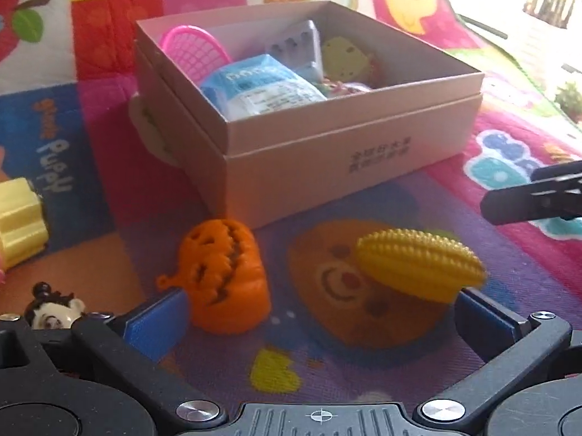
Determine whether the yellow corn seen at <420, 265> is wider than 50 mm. nope
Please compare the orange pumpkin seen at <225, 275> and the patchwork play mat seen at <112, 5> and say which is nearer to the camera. the orange pumpkin
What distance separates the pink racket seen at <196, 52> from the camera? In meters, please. 0.309 m
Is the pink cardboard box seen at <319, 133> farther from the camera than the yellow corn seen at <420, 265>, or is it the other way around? the pink cardboard box
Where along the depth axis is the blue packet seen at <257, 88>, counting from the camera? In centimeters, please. 25.6 cm
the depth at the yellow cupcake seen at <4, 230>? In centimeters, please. 15.9 cm
